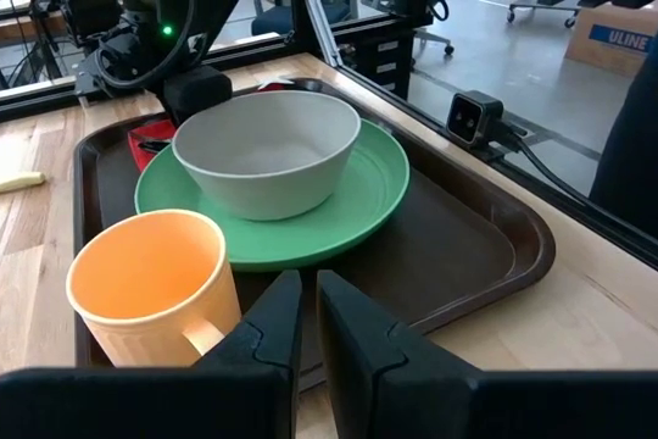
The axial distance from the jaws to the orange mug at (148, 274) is 0.135 m.
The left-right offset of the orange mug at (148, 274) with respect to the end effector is 0.095 m left.
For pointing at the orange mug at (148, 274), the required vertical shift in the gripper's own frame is down.
